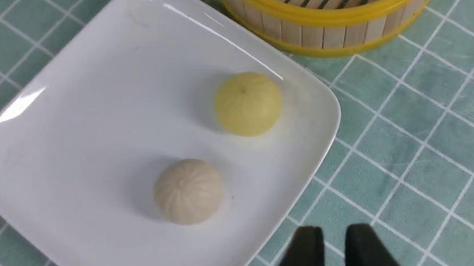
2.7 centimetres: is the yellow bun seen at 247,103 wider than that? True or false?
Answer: true
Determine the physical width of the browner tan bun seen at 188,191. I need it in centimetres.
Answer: Somewhere near 5.1 centimetres.
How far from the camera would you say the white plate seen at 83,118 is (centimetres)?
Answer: The depth is 44.7 centimetres.
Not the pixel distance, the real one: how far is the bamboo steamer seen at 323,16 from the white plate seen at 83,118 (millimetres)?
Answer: Somewhere around 229 millimetres.
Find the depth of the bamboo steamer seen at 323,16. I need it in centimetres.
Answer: The bamboo steamer seen at 323,16 sits about 40.8 centimetres away.
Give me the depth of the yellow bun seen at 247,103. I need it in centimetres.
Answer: Its depth is about 40.0 centimetres.
